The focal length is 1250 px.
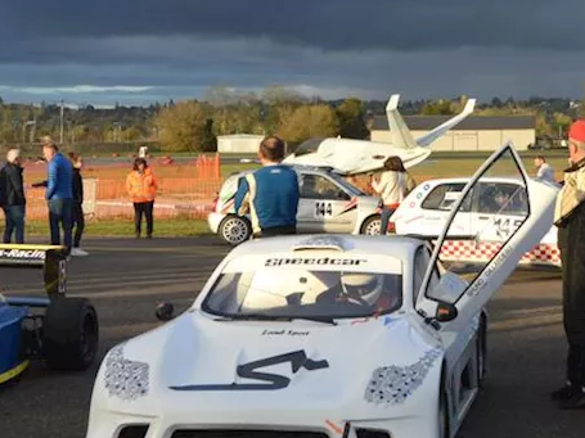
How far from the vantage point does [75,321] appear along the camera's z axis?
9.92 m

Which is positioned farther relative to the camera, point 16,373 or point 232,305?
point 16,373

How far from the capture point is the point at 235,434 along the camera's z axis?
20.8ft

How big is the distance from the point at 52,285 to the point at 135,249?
13.5m

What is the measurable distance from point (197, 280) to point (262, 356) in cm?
1085

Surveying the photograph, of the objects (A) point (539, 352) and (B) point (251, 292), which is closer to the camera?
(B) point (251, 292)

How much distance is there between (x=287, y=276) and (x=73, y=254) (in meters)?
14.3

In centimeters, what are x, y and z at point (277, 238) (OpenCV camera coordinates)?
(-9, 13, 840)

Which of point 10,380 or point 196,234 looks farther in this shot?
point 196,234

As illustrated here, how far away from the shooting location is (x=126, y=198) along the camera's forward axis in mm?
37573

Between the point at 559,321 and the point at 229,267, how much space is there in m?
5.58

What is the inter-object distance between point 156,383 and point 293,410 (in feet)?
2.60

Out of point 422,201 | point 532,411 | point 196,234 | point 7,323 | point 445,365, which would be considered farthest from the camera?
point 196,234

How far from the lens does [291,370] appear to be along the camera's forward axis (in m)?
6.54

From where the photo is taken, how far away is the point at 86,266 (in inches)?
791

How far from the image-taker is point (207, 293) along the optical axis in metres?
7.86

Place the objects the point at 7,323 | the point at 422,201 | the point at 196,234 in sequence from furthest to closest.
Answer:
the point at 196,234
the point at 422,201
the point at 7,323

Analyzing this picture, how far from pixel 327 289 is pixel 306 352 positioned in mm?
999

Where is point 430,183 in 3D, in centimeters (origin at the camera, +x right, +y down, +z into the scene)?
(215, -57, 1970)

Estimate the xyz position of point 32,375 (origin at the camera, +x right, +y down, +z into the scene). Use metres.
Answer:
(-1.98, 1.22, 10.09)

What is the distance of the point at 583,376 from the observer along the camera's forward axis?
816 cm

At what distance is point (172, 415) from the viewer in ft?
20.8

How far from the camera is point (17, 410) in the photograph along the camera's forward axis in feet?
28.6
